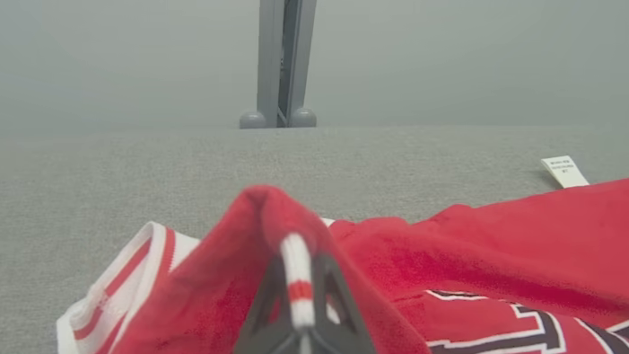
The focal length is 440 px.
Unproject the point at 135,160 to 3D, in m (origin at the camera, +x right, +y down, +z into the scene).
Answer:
(-0.127, -0.011, 0.317)

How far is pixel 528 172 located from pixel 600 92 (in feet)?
1.767

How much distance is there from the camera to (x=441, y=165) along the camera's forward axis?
0.343m

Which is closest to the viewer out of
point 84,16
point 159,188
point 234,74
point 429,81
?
point 159,188

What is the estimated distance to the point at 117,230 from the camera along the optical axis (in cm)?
24.4

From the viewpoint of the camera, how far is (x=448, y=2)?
2.057 feet

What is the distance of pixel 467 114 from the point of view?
74.3 centimetres

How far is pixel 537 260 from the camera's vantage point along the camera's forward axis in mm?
242

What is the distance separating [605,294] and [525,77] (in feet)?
1.900

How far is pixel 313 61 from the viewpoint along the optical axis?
64.4 centimetres

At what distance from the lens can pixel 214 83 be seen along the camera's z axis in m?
0.618

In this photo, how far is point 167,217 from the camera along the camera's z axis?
257 mm

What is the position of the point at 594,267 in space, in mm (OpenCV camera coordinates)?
(160, 51, 246)

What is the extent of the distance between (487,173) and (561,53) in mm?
479

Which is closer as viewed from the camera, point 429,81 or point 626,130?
point 626,130

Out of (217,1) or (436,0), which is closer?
(217,1)

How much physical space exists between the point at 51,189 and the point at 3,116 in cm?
39.3

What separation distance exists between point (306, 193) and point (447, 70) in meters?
0.478

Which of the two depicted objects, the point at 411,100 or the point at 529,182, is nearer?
the point at 529,182

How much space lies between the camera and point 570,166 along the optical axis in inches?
13.18

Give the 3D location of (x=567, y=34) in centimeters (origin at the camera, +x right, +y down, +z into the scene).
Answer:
(37.8, -21.1, 68.7)

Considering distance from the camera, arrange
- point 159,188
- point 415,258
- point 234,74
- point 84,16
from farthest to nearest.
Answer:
point 234,74
point 84,16
point 159,188
point 415,258

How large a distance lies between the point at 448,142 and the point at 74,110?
483 mm
